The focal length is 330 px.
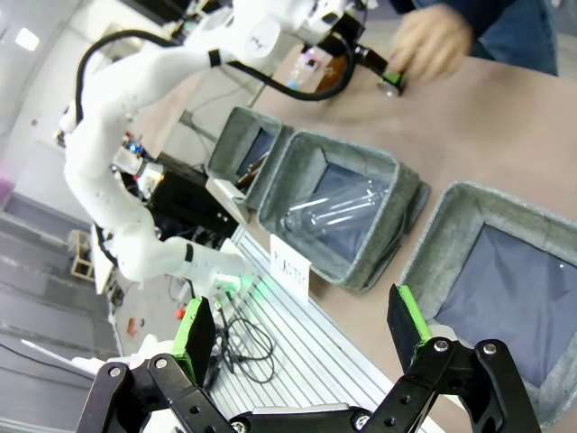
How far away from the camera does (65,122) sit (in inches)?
55.30

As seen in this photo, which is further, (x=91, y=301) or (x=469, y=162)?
(x=91, y=301)

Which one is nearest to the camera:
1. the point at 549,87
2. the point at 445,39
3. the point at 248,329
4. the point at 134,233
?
the point at 445,39

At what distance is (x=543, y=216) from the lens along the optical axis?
0.983ft

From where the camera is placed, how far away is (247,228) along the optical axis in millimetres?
864

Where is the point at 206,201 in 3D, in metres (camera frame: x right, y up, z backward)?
(-0.534, 0.143, -2.073)

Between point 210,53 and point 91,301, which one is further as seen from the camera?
point 91,301

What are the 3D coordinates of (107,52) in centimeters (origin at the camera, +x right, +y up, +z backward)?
(-301.8, 284.7, -438.6)

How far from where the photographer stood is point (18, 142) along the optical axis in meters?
3.959

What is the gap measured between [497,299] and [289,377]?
1.810 feet

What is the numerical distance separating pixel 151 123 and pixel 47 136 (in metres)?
3.778

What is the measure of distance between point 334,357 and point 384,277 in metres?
0.271

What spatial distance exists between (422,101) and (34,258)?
4.955 metres

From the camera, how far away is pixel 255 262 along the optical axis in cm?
101.0

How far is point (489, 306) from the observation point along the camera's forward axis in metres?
0.396

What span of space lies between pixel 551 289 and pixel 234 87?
2895 millimetres

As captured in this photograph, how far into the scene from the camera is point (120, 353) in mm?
3287

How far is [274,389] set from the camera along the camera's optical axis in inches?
30.99

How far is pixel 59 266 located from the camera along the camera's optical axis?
390.6 centimetres

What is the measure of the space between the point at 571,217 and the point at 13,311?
14.623 feet

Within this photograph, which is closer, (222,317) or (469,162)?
(469,162)

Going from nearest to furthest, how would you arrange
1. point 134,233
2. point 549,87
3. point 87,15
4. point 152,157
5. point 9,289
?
point 549,87 < point 134,233 < point 152,157 < point 9,289 < point 87,15

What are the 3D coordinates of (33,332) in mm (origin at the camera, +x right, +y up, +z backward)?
(-2902, -1234, -2797)
